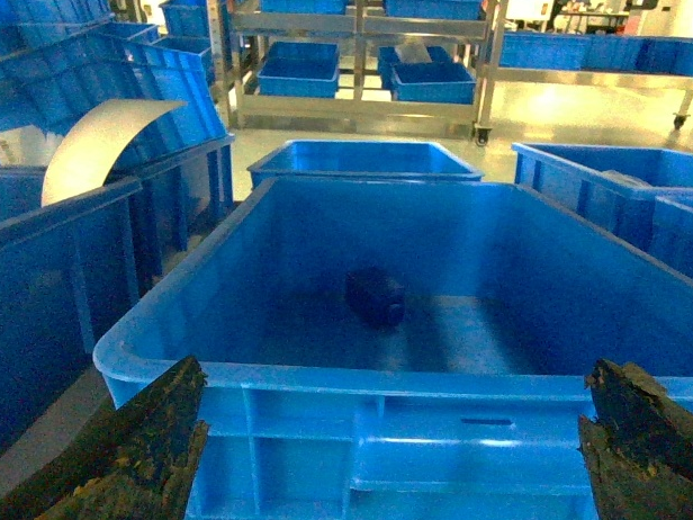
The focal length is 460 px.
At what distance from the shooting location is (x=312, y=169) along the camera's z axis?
39.22 inches

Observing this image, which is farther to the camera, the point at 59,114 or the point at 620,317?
the point at 59,114

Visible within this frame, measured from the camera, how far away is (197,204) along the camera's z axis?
2.674 ft

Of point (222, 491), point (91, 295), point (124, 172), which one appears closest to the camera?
point (222, 491)

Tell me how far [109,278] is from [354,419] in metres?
0.417

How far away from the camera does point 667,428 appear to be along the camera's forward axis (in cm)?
7.3

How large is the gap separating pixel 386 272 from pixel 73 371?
1.188 ft

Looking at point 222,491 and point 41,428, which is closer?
point 222,491

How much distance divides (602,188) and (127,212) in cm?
60.8

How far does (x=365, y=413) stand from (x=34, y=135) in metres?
0.618

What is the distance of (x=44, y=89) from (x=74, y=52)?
0.197ft

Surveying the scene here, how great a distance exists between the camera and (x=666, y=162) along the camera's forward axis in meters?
0.949

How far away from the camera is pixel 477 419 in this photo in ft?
0.562

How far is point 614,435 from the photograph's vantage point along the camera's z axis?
8.6 cm

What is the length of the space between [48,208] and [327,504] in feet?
1.124

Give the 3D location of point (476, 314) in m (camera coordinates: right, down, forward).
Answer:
(0.161, 0.068, 0.555)

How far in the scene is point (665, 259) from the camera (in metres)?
0.503

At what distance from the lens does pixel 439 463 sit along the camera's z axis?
16.7 centimetres

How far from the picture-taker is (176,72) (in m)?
0.782

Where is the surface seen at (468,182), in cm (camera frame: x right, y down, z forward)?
(15.0, -9.5, 55.6)

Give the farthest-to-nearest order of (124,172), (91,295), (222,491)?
(124,172)
(91,295)
(222,491)

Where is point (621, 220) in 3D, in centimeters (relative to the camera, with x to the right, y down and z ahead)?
(35.3, -5.1, 57.1)

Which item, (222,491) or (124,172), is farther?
(124,172)
